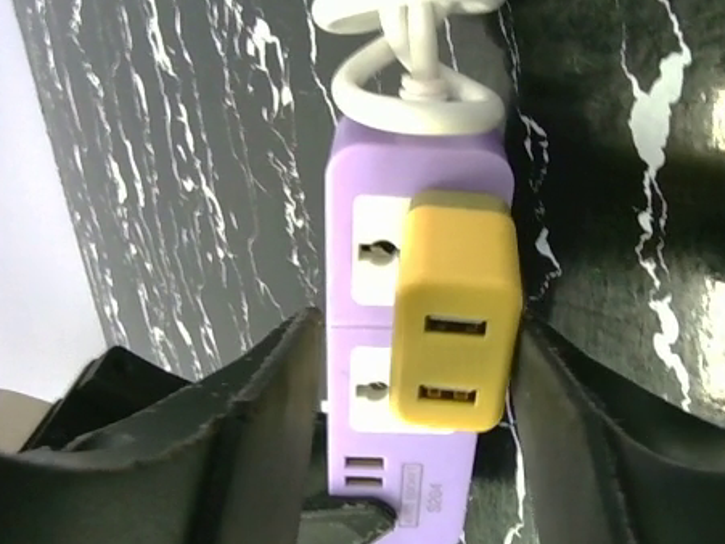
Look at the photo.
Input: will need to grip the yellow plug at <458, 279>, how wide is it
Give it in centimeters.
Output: The true width of the yellow plug at <458, 279> is 2.5 cm.
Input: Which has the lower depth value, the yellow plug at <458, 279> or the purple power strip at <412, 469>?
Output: Between the yellow plug at <458, 279> and the purple power strip at <412, 469>, the one more in the foreground is the yellow plug.
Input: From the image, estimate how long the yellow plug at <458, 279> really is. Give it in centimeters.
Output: The maximum extent of the yellow plug at <458, 279> is roughly 5.5 cm.
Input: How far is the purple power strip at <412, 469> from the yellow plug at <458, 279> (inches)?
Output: A straight line from the purple power strip at <412, 469> to the yellow plug at <458, 279> would be 4.2 in long.
